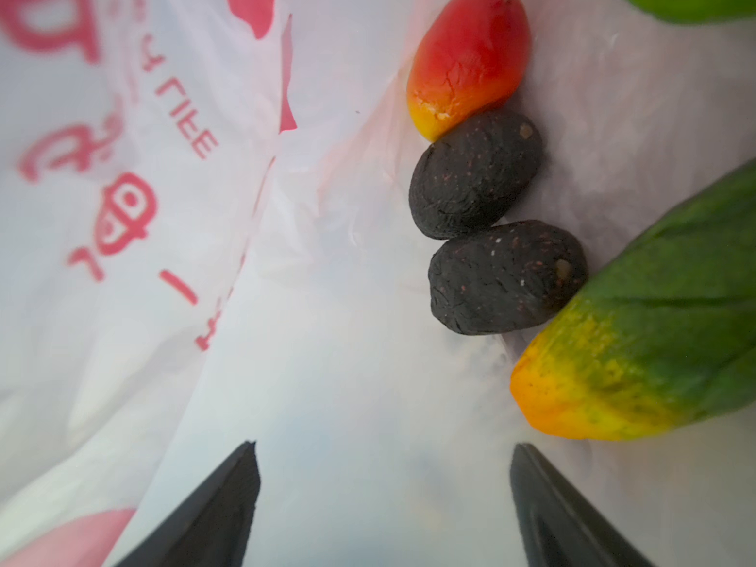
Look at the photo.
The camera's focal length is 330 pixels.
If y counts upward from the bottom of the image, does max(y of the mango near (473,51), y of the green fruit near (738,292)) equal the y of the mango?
yes
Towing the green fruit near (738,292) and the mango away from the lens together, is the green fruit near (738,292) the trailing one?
yes
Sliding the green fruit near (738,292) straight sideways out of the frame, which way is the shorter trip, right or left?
right
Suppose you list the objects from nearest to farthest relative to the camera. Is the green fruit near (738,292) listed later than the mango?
no
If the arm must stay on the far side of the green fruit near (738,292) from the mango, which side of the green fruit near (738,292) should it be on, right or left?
right
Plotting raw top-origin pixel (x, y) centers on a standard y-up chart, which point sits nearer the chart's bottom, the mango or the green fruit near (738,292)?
the mango
